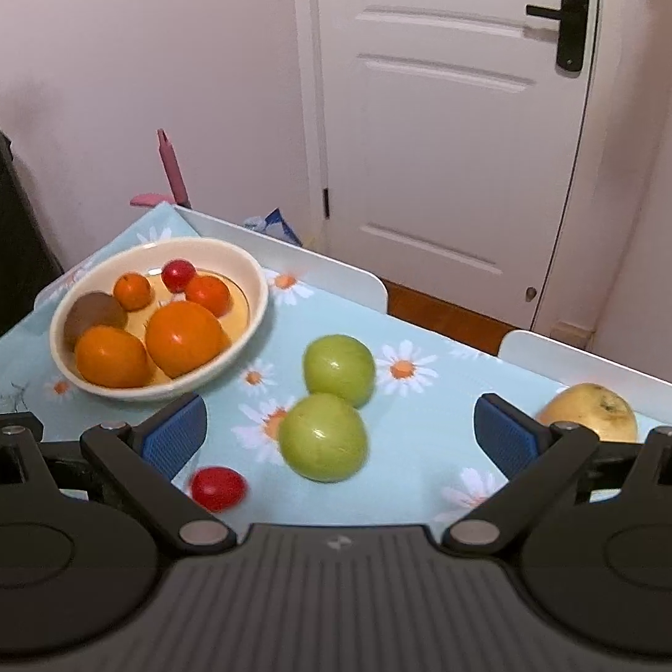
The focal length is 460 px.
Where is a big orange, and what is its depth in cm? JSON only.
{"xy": [184, 335], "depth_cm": 32.3}
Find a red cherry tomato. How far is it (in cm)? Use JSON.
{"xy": [215, 488], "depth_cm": 25.8}
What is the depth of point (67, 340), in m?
0.35
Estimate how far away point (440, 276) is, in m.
1.49
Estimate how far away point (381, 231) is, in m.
1.51
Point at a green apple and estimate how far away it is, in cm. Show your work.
Location: (339, 366)
Endpoints: (303, 356), (374, 378)
Span in the image = √((374 − 303)² + (378 − 356)²) = 74 px
Real span ≈ 5.1 cm
Depth = focal length × real span / span in the image = 460 × 5.1 / 74 = 31.7 cm
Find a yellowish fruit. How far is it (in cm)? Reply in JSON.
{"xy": [597, 407], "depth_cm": 24.5}
